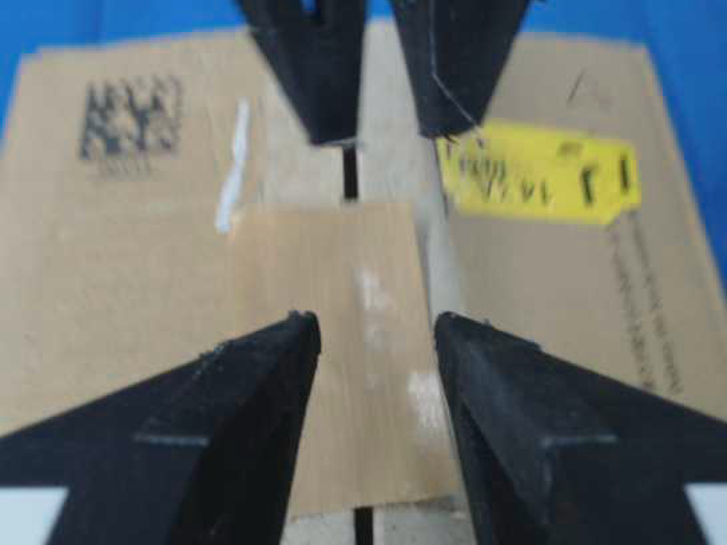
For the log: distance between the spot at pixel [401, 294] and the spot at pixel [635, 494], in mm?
142 mm.
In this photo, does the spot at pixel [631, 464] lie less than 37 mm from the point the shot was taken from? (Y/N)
N.
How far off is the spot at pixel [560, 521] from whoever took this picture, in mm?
84 mm.
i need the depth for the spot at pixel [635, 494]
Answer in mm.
82 mm.
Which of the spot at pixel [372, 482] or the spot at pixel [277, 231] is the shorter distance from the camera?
The spot at pixel [372, 482].
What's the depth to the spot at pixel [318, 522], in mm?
194 mm.
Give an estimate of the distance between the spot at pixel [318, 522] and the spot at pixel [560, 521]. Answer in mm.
118 mm.
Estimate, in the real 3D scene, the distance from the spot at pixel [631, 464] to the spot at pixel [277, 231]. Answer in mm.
156 mm.
